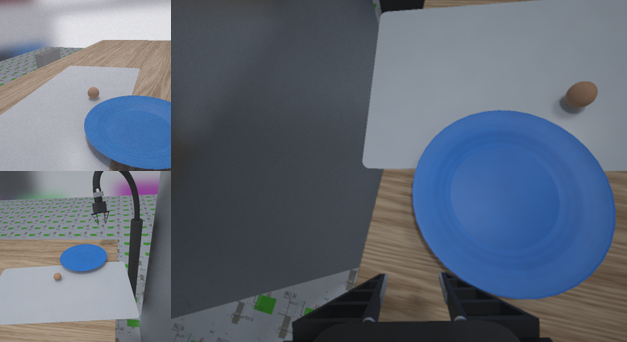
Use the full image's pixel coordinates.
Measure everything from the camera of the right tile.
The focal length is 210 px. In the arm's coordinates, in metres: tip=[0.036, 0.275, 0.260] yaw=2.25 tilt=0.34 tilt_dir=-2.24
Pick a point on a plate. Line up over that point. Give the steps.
Plate: pixel (513, 204)
Going straight down, the gripper lands at: (421, 261)
Error right in the picture ≈ 0.138 m
Error up in the picture ≈ 0.076 m
Picture right, in the arm's axes = (cos(yaw), sin(yaw)) = (cos(2.25), sin(2.25)) = (-0.628, 0.778)
Picture up, in the arm's axes = (-sin(yaw), cos(yaw)) = (-0.778, -0.628)
Move = error right · picture right + error up · picture up = 0.138 · (-0.628, 0.778) + 0.076 · (-0.778, -0.628) = (-0.146, 0.060) m
Target = tip + move = (0.036, 0.275) + (-0.146, 0.060) = (-0.110, 0.335) m
Distance to move = √((-0.146)² + 0.060²) = 0.158 m
Lined up before moving (within 0.02 m)? 0.158 ≥ 0.02, so no
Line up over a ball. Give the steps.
Ball: pixel (581, 94)
Going straight down, the gripper lands at: (421, 261)
Error right in the picture ≈ 0.255 m
Error up in the picture ≈ 0.234 m
Picture right, in the arm's axes = (cos(yaw), sin(yaw)) = (cos(2.25), sin(2.25)) = (-0.628, 0.778)
Picture up, in the arm's axes = (-sin(yaw), cos(yaw)) = (-0.778, -0.628)
Move = error right · picture right + error up · picture up = 0.255 · (-0.628, 0.778) + 0.234 · (-0.778, -0.628) = (-0.342, 0.051) m
Target = tip + move = (0.036, 0.275) + (-0.342, 0.051) = (-0.306, 0.326) m
Distance to move = √((-0.342)² + 0.051²) = 0.346 m
Lined up before moving (within 0.02 m)? 0.346 ≥ 0.02, so no
